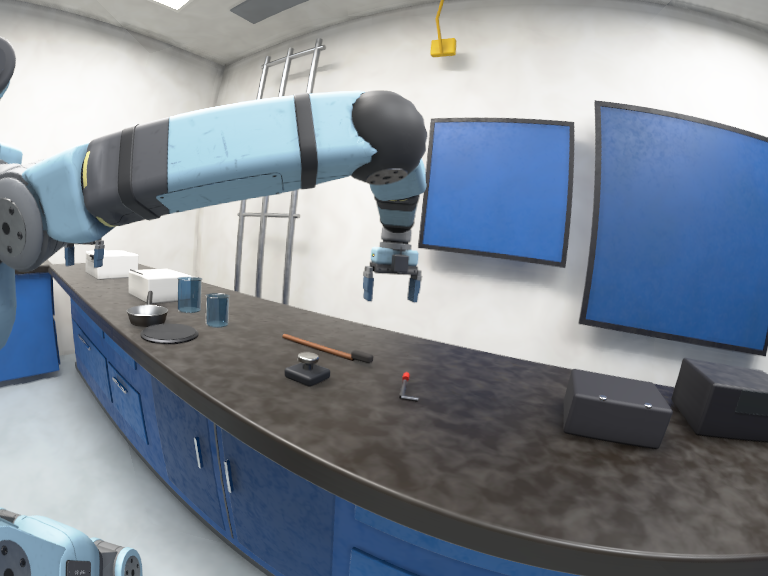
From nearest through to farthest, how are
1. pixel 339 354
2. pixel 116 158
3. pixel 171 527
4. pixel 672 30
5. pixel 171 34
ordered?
pixel 116 158
pixel 339 354
pixel 171 527
pixel 672 30
pixel 171 34

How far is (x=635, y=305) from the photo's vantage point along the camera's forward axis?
1.584 metres

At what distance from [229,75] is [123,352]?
138.30 inches

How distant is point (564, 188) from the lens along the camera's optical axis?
5.699 ft

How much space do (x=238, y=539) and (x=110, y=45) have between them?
4094 mm

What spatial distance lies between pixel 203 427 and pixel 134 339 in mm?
374

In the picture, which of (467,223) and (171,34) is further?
(171,34)

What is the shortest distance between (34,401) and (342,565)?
251.2 cm

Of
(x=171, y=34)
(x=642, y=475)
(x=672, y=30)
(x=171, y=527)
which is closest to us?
(x=642, y=475)

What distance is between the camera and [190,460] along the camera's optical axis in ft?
3.482

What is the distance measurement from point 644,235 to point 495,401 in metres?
1.539

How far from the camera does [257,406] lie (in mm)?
598

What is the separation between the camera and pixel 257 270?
9.012ft

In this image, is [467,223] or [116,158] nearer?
[116,158]

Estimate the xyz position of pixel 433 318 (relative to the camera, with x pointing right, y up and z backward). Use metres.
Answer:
(0.336, -0.207, -2.333)

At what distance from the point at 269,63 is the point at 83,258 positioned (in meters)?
2.545

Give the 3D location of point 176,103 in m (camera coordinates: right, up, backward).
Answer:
(-2.273, 2.021, -2.951)

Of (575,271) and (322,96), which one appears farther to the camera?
(575,271)

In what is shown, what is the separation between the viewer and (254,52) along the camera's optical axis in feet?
10.039

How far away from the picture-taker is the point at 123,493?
1134mm

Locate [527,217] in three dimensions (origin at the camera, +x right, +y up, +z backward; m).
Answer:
(0.828, 0.407, -1.856)

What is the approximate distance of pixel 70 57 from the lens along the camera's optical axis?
1729 mm

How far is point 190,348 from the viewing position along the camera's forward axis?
825mm
